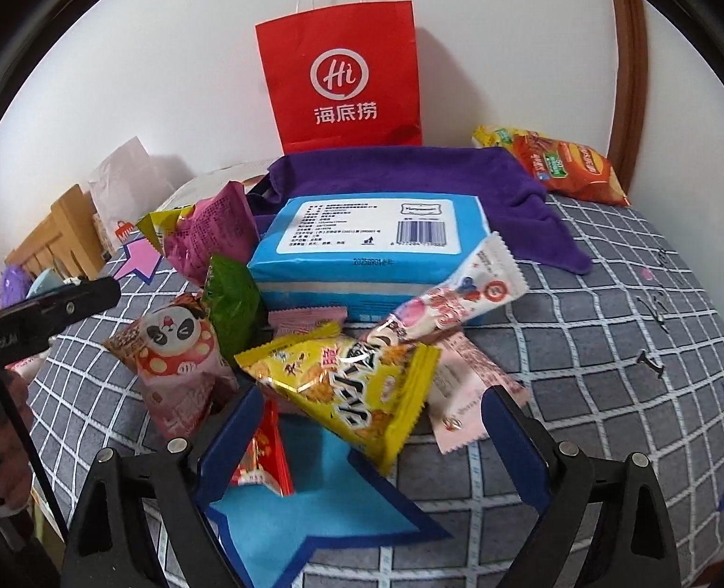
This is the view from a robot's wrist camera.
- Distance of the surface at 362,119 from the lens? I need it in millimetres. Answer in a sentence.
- The depth of the surface at 362,119 is 376 mm.
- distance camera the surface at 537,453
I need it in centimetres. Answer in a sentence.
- The estimated depth of the surface at 537,453 from the camera is 5.9 cm.
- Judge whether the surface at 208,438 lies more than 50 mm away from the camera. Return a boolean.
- true
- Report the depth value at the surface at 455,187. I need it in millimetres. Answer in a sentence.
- The surface at 455,187 sits 333 mm from the camera.
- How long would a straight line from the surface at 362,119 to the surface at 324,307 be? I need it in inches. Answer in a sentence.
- Measured in 3D, the distance from the surface at 362,119 to the surface at 324,307 is 13.0 in.
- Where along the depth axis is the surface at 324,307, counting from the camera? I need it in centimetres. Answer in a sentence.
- The estimated depth of the surface at 324,307 from the camera is 18.9 cm.
